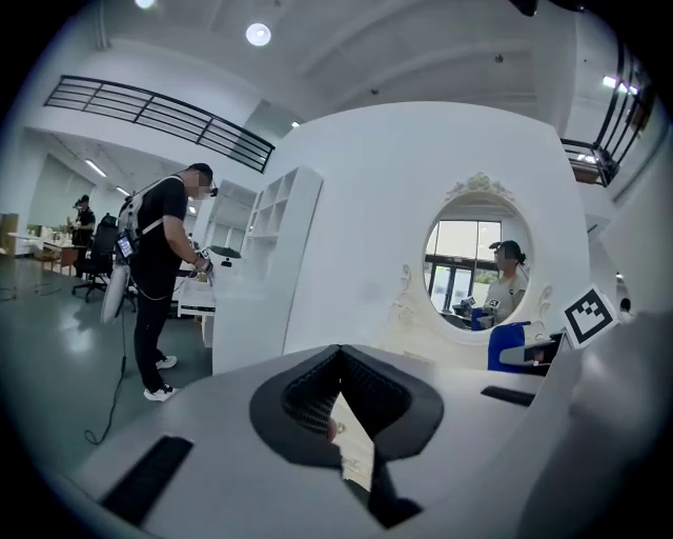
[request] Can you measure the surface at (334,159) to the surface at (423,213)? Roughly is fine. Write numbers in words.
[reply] one hundred two centimetres
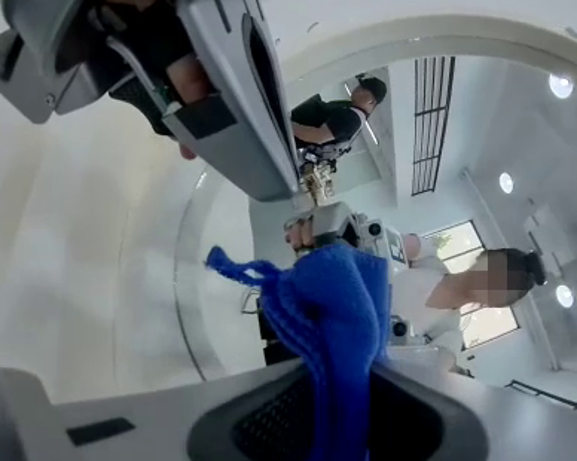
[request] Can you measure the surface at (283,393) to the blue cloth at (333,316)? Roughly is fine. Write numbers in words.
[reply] three centimetres
